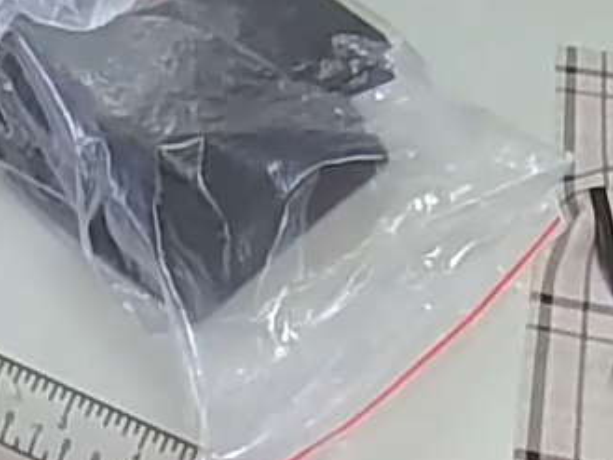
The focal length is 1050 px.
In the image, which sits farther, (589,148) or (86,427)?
(589,148)

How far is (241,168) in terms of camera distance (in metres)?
0.29

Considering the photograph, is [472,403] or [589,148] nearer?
[472,403]

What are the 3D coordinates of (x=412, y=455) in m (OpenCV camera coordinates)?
(0.031, 0.065, 0.301)

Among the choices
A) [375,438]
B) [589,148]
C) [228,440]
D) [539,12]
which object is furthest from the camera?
[539,12]

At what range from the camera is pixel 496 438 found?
30.5 centimetres

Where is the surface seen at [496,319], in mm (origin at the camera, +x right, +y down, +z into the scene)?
(60, 28, 330)

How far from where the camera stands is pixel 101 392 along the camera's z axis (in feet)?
1.00

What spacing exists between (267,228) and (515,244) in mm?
94

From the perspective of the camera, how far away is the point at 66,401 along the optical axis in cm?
31.0

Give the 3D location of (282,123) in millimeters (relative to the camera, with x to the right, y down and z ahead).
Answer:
(-7, -30, 295)

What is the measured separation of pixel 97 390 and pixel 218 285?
0.05m

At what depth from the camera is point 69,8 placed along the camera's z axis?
0.945ft

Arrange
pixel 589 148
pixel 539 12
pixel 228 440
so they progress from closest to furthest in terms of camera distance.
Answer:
pixel 228 440 < pixel 589 148 < pixel 539 12

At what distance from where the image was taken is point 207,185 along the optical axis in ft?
0.95

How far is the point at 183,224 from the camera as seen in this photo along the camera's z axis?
28.6cm

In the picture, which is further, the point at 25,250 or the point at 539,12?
the point at 539,12

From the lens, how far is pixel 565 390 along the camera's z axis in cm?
31.5

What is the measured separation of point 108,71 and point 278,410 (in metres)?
0.11

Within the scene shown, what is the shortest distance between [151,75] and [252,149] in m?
0.04

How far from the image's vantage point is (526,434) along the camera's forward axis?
30.6cm

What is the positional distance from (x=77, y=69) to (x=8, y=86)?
0.094 ft

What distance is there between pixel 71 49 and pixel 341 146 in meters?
0.09
